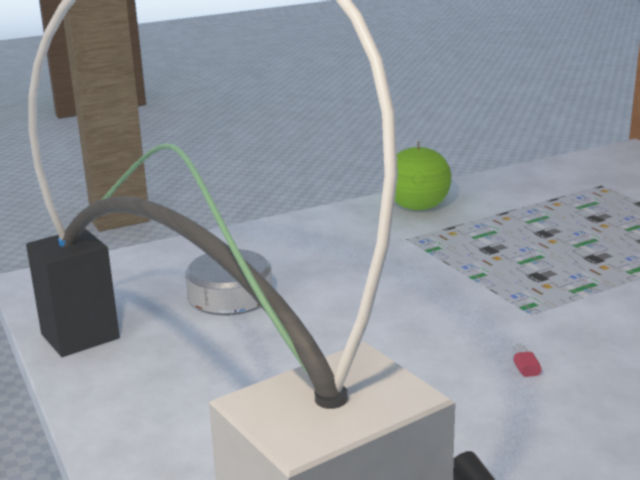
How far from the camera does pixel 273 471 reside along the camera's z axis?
1.581 feet

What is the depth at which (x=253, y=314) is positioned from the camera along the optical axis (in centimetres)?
93.4

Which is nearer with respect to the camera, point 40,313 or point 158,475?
point 158,475

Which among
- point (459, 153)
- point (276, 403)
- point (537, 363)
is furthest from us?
point (459, 153)

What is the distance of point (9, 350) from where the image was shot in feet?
6.939

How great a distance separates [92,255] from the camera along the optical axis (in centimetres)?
85.2

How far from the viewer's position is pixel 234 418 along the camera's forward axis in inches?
20.18

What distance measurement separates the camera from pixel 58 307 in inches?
33.46

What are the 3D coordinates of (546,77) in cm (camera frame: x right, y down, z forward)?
(94.4, -67.7, 403.2)

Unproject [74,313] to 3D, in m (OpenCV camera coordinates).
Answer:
(-0.218, 0.065, 0.861)

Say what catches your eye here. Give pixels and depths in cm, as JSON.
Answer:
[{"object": "plug", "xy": [525, 361], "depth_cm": 82.0}]

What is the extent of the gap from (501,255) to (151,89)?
3197 mm

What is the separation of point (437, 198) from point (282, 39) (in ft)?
12.550

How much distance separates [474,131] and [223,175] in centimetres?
93.0

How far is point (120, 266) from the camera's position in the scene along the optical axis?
3.413 ft

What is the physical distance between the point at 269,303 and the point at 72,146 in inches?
117.33

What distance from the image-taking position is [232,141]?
338.4cm

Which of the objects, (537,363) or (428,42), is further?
(428,42)
